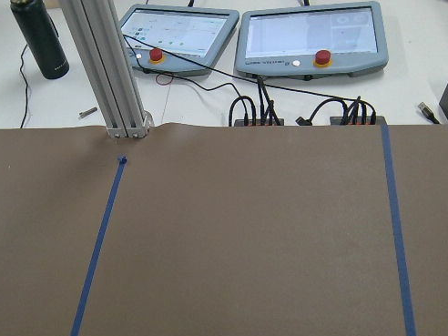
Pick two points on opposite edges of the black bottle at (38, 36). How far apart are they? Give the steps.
Actual size: about 6.9 cm
Endpoints: (27, 42), (55, 29)
Size in pixels = sqrt((55 - 27)^2 + (42 - 29)^2) = 31 px
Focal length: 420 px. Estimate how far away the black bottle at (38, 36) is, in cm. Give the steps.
Depth = focal length * actual size / size in pixels = 420 * 6.9 / 31 = 93.5 cm
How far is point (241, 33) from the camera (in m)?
0.956
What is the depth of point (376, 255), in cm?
52.5
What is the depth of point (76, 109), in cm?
95.5
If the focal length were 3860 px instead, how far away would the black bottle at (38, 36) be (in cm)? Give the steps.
Depth = focal length * actual size / size in pixels = 3860 * 6.9 / 31 = 859.2 cm
